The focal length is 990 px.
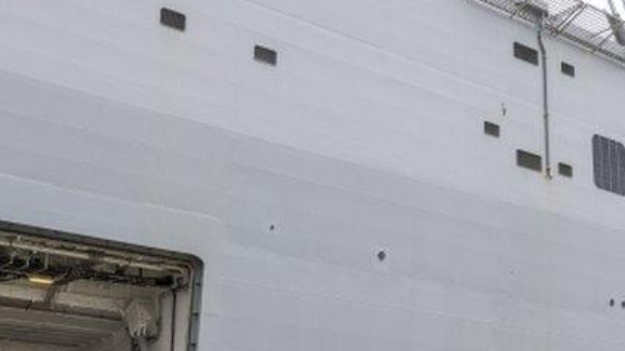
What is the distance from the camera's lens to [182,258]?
1277 centimetres

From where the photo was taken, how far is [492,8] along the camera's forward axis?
16.7m

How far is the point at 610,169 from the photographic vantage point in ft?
55.4

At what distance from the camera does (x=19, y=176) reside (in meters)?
11.9

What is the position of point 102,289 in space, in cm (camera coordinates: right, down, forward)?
(-289, 160, 1430)

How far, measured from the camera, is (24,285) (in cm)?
1406

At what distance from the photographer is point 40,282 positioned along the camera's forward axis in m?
13.9

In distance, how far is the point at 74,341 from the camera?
52.4ft

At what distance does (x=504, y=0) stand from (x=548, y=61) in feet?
4.32

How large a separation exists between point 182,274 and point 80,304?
2086mm

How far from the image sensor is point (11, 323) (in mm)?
14871

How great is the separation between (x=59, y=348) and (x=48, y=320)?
1.63 m

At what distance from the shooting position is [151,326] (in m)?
13.8

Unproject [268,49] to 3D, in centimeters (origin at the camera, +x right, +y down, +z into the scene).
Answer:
(-57, -170, 1394)

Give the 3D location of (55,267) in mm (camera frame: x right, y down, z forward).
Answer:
(-3221, 1184, 13126)
